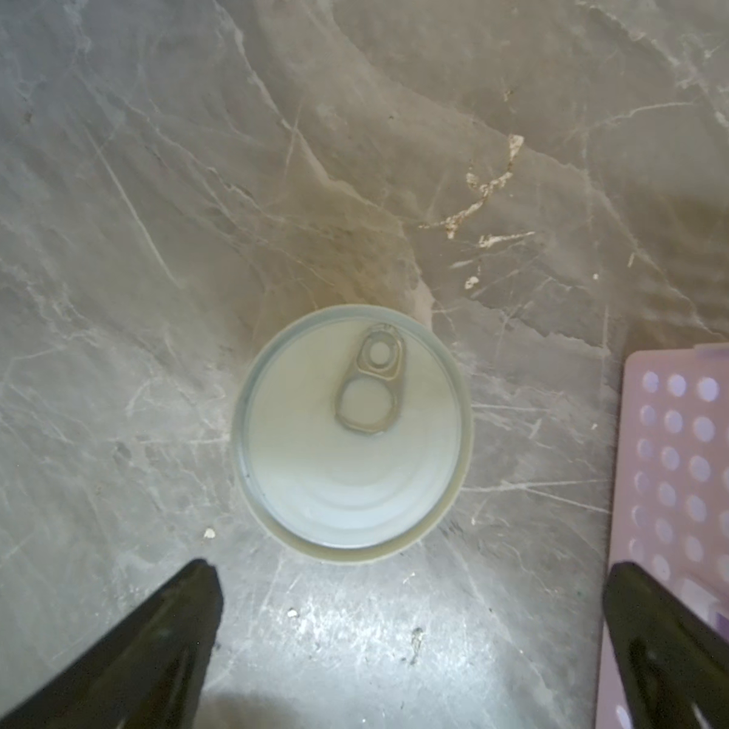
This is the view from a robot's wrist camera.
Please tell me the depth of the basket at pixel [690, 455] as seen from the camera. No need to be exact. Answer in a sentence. I'd estimate 16cm.
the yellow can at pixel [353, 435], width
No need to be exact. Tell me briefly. About 7cm, judging by the image.
